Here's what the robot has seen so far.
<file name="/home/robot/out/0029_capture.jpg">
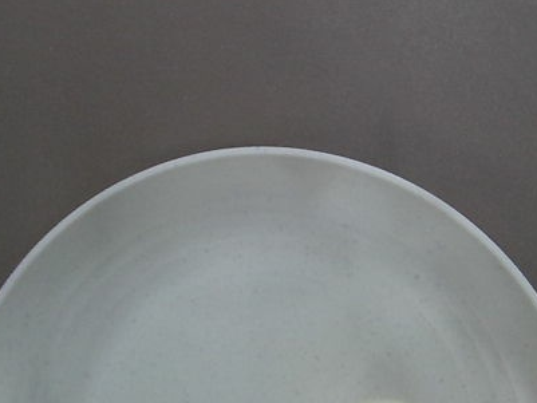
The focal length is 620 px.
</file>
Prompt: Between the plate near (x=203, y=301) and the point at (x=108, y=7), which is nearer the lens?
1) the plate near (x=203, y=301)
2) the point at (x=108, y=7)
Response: 1) the plate near (x=203, y=301)

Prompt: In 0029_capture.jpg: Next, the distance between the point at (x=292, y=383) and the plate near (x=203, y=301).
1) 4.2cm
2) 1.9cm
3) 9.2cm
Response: 1) 4.2cm

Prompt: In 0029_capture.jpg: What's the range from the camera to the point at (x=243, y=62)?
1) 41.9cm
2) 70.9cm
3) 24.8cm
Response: 3) 24.8cm

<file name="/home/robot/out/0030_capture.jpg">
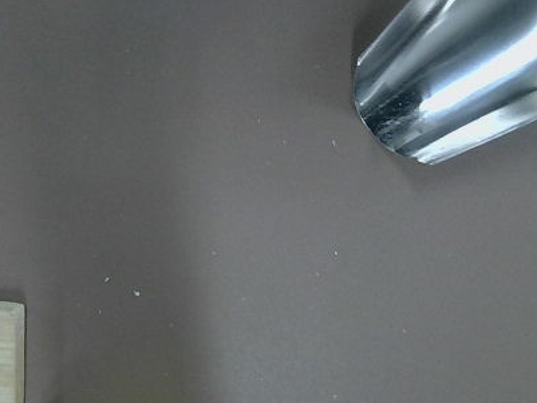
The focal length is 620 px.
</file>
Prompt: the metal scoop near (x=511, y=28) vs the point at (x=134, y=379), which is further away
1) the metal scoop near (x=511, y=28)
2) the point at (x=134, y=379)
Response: 2) the point at (x=134, y=379)

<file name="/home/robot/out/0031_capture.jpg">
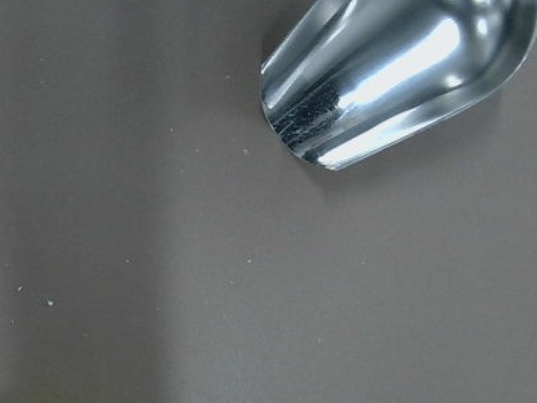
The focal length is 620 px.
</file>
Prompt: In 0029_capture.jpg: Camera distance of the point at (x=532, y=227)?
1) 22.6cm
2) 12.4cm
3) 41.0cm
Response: 1) 22.6cm

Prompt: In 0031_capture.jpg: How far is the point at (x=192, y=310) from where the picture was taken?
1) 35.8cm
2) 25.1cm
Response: 1) 35.8cm

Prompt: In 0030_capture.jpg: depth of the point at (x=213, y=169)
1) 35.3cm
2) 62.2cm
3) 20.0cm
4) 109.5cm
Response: 1) 35.3cm

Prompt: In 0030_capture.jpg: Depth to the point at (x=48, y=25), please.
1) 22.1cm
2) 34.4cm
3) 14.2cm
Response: 2) 34.4cm

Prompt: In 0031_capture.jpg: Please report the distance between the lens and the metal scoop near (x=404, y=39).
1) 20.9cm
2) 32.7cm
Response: 2) 32.7cm

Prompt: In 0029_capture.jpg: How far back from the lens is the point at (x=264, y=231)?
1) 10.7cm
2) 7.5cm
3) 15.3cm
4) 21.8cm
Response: 4) 21.8cm

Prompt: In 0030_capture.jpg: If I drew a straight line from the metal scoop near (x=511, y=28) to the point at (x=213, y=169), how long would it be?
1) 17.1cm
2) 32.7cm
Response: 1) 17.1cm

